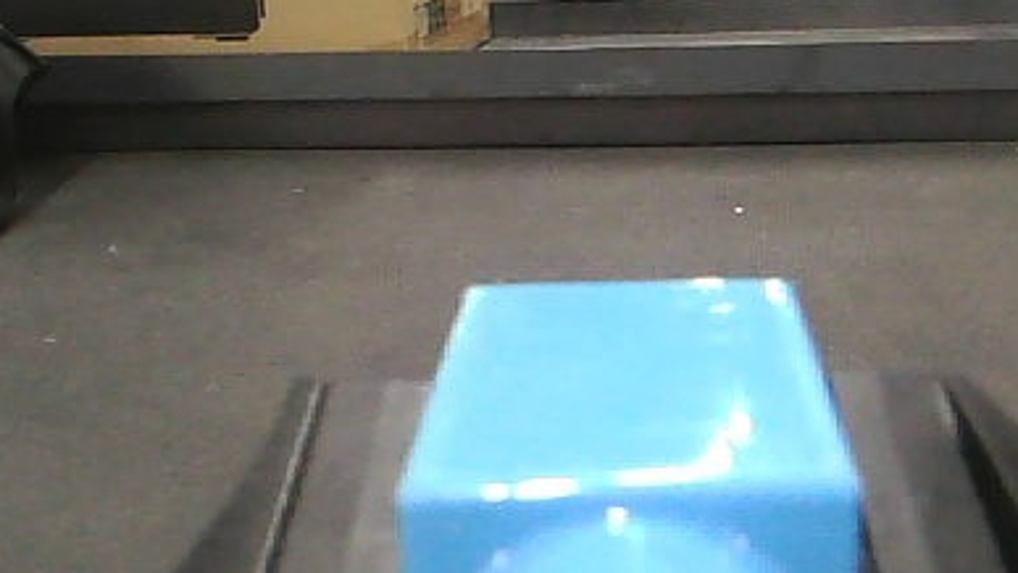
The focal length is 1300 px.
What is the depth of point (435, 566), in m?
0.082
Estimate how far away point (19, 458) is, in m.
0.613
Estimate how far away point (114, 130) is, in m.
0.986
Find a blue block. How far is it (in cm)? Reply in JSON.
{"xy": [632, 508], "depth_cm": 8.1}
